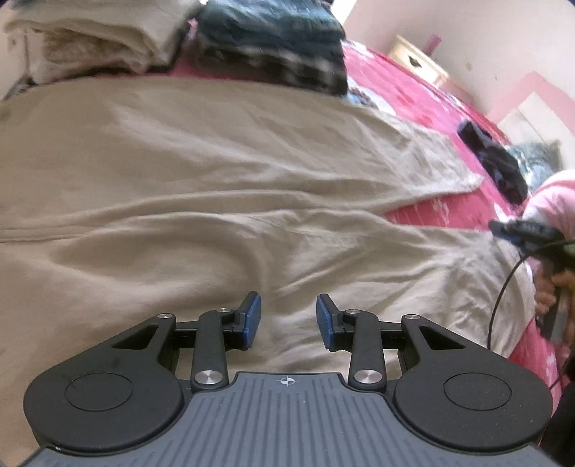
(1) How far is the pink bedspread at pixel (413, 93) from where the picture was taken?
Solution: 26.4 inches
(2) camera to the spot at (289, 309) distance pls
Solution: 6.9 inches
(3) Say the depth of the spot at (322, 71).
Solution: 13.9 inches
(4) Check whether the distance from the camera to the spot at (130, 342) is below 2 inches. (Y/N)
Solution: N
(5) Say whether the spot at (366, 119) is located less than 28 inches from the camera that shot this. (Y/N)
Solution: Y
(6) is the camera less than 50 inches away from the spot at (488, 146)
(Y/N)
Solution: Y
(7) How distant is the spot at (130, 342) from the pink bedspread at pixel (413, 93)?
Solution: 34.2 inches
